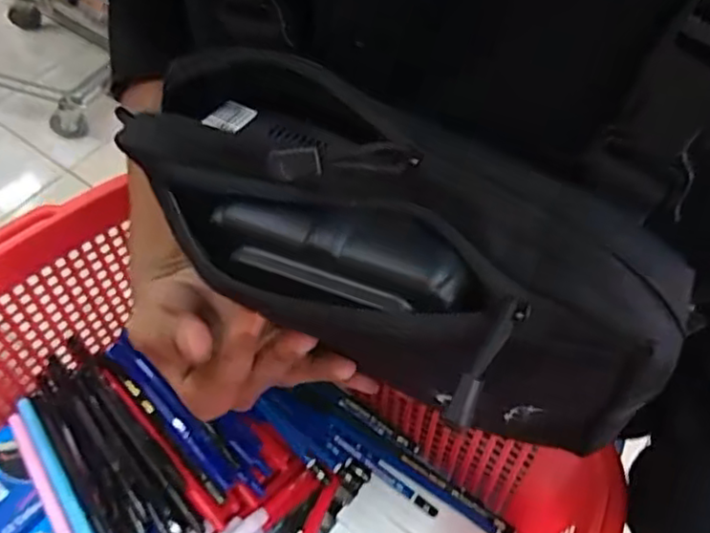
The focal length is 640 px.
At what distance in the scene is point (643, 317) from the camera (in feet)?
0.67

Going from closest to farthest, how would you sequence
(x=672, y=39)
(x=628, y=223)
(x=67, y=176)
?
1. (x=672, y=39)
2. (x=628, y=223)
3. (x=67, y=176)

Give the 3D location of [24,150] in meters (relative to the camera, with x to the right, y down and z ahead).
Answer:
(-0.921, -0.328, 1.871)

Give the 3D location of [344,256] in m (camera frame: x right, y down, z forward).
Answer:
(-0.003, -0.004, 0.246)

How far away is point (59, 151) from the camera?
1761 mm

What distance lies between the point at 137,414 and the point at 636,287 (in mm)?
360

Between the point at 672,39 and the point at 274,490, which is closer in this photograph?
the point at 672,39

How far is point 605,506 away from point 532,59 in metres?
0.23

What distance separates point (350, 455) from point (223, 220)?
0.26 m

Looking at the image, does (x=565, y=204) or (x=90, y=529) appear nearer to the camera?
(x=565, y=204)

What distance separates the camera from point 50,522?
426mm

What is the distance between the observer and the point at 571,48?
203mm

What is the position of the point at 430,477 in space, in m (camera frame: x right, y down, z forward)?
(0.054, 0.148, 0.454)

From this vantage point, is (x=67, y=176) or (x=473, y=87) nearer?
(x=473, y=87)

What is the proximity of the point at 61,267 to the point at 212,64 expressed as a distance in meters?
0.25

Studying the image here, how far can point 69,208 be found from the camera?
1.460ft

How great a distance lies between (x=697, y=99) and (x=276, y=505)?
1.221ft

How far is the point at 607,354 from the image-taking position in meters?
0.22

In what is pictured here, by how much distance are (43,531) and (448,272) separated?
0.34 m

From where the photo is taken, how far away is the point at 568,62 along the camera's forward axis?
206 mm

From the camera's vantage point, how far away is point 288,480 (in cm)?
45.8

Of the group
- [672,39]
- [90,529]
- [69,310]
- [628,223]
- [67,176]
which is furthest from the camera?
[67,176]

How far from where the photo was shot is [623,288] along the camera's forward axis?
206mm
